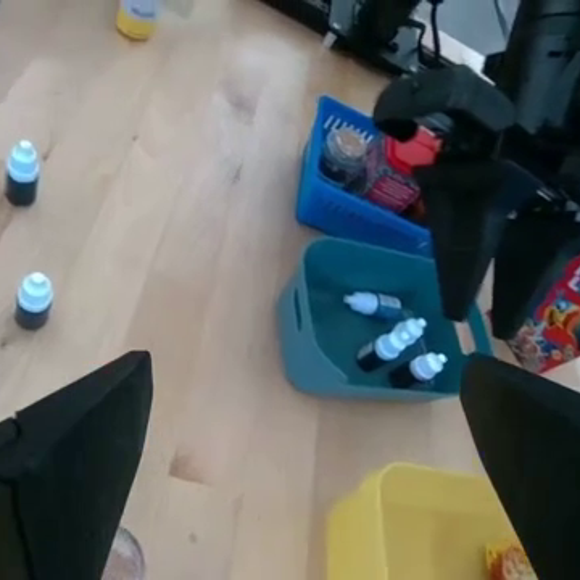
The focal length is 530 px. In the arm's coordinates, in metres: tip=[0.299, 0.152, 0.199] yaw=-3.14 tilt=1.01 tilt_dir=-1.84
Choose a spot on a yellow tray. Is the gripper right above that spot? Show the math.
Yellow tray: at (421, 517)
Going straight down, the gripper lands at: (122, 533)
Gap right in the image ≈ 0.200 m
Gap up in the image ≈ 0.023 m
Image right, in the arm's axes = (cos(yaw), sin(yaw)) = (cos(-3.14), sin(-3.14)) = (-1.000, -0.002)
Image up, in the arm's axes = (-sin(yaw), cos(yaw)) = (0.002, -1.000)
Move = gap right * image right + gap up * image up = 0.200 * (-1.000, -0.002) + 0.023 * (0.002, -1.000) = (-0.200, -0.023) m
Target = tip + move = (0.299, 0.152) + (-0.200, -0.023) = (0.099, 0.129) m
Length of the move = sqrt((-0.200)^2 + (-0.023)^2) = 0.201 m
Lined up (within 0.02 m)? 0.201 >= 0.02, so no
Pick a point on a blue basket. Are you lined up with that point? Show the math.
Blue basket: at (335, 211)
Going straight down, the gripper lands at: (122, 533)
Gap right in the image ≈ 0.128 m
Gap up in the image ≈ 0.242 m
Image right, in the arm's axes = (cos(yaw), sin(yaw)) = (cos(-3.14), sin(-3.14)) = (-1.000, -0.002)
Image up, in the arm's axes = (-sin(yaw), cos(yaw)) = (0.002, -1.000)
Move = gap right * image right + gap up * image up = 0.128 * (-1.000, -0.002) + 0.242 * (0.002, -1.000) = (-0.128, -0.242) m
Target = tip + move = (0.299, 0.152) + (-0.128, -0.242) = (0.171, -0.090) m
Length of the move = sqrt((-0.128)^2 + (-0.242)^2) = 0.274 m
Lined up (within 0.02 m)? 0.274 >= 0.02, so no
